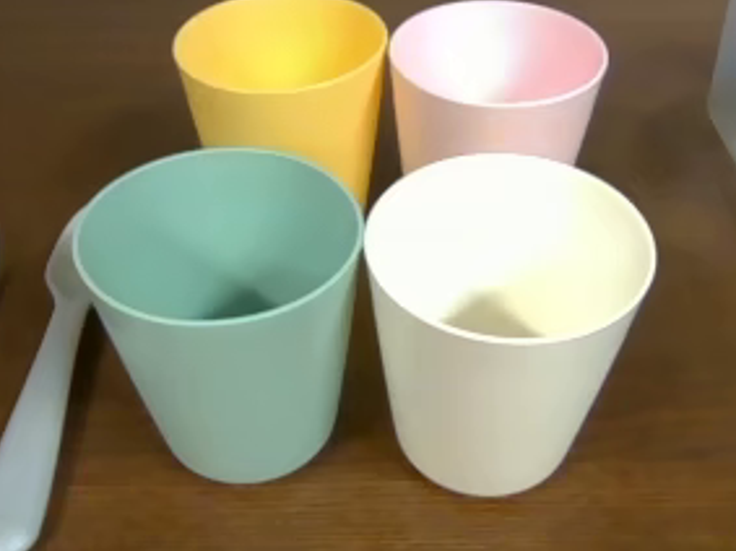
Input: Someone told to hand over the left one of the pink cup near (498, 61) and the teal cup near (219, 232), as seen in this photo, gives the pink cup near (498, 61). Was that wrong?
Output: yes
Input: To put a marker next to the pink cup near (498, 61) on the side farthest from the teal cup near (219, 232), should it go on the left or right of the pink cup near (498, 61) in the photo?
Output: right
